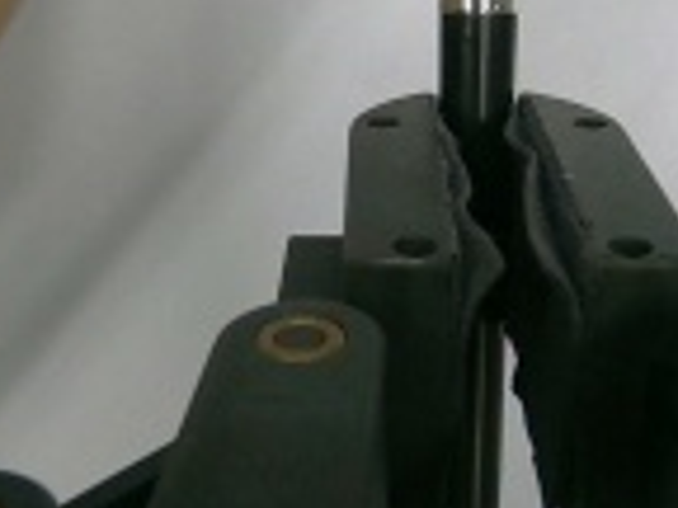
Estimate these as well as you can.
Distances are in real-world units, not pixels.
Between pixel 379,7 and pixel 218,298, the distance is 5 cm.
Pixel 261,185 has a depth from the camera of 16 cm.
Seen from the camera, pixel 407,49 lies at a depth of 16 cm.
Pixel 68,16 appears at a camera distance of 16 cm.
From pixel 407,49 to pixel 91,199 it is 5 cm.
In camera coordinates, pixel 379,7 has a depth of 16 cm.
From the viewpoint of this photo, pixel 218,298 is 16 cm away.
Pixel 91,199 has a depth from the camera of 16 cm.
